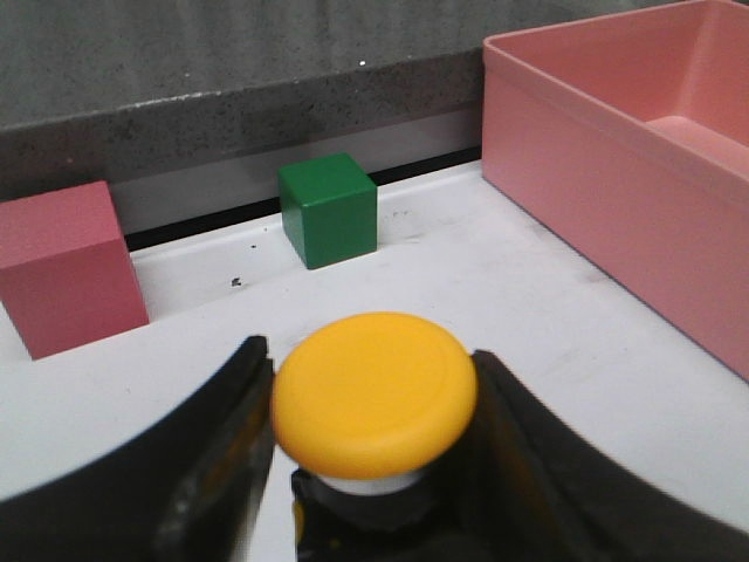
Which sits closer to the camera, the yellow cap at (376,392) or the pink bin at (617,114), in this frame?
the yellow cap
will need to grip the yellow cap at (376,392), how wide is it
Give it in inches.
approximately 1.4 inches
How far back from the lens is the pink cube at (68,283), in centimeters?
approximately 28.8 centimeters
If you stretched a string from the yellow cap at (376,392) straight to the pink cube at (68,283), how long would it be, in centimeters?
approximately 24.3 centimeters
